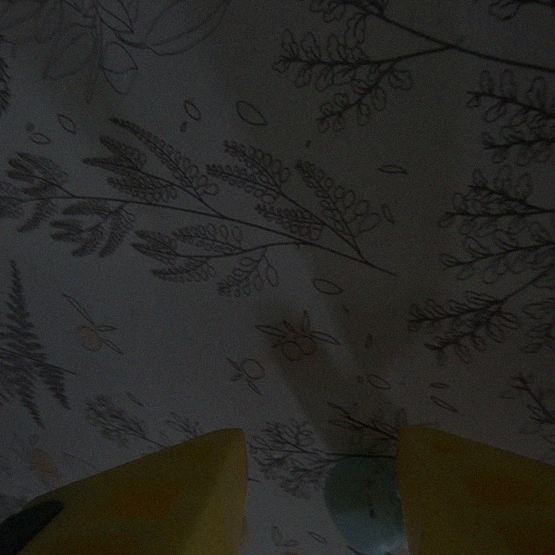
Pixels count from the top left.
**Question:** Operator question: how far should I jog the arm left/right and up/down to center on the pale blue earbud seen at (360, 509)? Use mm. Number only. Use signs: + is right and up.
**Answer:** (+9, -18)

